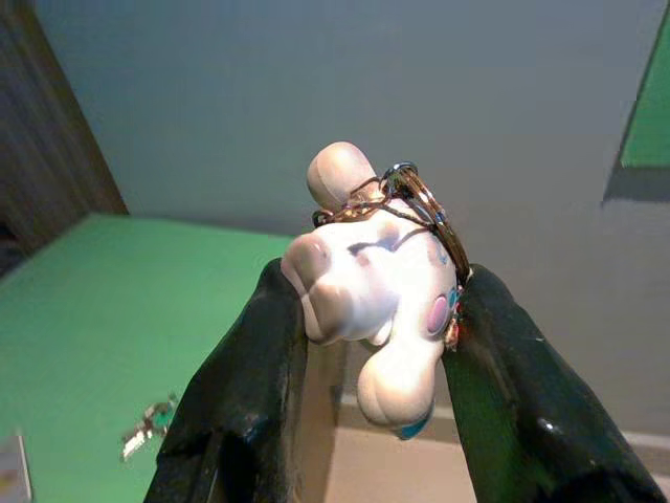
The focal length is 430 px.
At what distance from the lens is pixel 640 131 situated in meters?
0.426

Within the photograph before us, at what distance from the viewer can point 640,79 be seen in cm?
40.0

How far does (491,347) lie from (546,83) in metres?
0.438

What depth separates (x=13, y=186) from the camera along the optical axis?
861 millimetres

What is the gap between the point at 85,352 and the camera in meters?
0.445

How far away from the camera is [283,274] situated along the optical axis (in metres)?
0.087

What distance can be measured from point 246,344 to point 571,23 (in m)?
0.451

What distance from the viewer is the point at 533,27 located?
395mm

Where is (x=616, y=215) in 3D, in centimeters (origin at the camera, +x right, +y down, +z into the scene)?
(32.8, -4.5, 49.6)

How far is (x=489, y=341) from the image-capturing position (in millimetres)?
72

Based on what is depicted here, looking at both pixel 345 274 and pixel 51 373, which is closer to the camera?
pixel 345 274

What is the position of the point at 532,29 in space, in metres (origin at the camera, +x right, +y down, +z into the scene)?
(0.183, -0.211, 0.396)

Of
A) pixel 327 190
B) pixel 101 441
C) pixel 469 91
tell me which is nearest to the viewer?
pixel 327 190

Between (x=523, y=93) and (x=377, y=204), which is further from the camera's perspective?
(x=523, y=93)

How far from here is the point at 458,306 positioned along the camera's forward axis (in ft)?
0.284

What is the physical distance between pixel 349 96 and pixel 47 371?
1.402 feet

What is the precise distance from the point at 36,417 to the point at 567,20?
0.610 metres

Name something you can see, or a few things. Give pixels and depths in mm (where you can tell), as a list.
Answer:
- metal ring (426, 209)
- white figurine charm (362, 282): 79 mm
